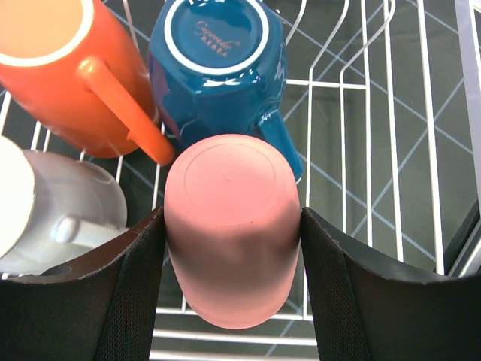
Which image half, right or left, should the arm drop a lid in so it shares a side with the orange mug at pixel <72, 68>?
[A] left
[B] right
A
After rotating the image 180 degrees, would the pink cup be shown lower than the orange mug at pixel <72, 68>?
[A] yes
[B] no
B
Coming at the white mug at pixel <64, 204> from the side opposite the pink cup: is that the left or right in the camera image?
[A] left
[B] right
A
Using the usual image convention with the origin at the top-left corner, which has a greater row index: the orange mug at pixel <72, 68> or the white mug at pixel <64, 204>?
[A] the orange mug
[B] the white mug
B
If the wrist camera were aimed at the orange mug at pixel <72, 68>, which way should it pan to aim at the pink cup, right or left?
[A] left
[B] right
B
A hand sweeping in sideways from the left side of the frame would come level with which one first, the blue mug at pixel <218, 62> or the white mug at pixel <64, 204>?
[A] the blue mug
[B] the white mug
B
